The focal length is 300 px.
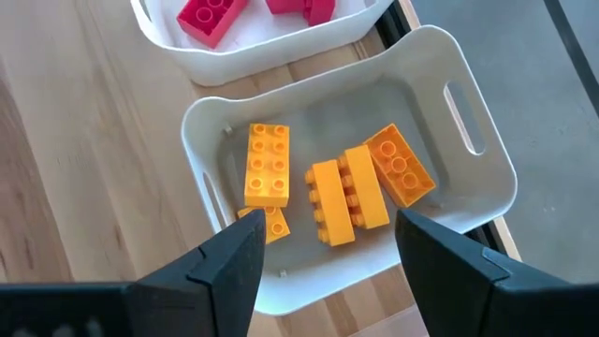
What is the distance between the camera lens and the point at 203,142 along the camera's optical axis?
0.22 meters

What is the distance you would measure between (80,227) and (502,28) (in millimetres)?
1635

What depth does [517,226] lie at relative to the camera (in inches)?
47.29

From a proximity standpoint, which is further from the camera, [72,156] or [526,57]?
[526,57]

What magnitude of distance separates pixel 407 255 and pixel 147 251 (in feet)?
0.73

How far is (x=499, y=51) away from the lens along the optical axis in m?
1.30

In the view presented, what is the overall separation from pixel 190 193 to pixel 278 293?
0.11 meters

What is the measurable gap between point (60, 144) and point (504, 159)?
33.8 cm

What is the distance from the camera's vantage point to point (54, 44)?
25.5cm

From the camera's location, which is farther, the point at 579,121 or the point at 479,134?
the point at 579,121

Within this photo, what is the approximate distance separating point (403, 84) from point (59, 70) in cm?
29.5

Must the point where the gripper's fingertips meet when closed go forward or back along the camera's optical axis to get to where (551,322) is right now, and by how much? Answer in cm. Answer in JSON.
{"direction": "back", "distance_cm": 6.2}

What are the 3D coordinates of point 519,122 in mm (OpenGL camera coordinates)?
(903, 200, -1264)

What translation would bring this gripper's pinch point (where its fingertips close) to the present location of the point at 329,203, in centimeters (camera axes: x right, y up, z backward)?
(0.8, -0.7, -12.2)

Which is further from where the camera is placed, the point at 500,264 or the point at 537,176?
the point at 537,176

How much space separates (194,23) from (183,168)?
123 mm

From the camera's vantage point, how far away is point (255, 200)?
0.22m

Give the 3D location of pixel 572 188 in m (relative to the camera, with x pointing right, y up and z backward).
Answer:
(1.117, -0.080, -1.254)

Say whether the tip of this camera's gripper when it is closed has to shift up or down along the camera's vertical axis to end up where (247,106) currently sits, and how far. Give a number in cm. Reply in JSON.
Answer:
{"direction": "up", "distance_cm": 6.5}

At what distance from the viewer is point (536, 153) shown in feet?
4.11

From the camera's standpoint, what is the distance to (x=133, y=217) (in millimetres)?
247

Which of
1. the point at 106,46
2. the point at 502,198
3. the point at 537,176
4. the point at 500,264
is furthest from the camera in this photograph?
the point at 537,176

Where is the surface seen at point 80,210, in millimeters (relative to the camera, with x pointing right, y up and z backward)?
(-182, -33, -242)

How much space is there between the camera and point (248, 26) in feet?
0.90

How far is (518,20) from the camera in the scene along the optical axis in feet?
4.36

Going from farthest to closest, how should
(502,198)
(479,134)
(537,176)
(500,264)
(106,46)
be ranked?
(537,176) > (106,46) > (479,134) > (502,198) > (500,264)

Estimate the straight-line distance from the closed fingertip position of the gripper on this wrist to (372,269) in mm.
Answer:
107
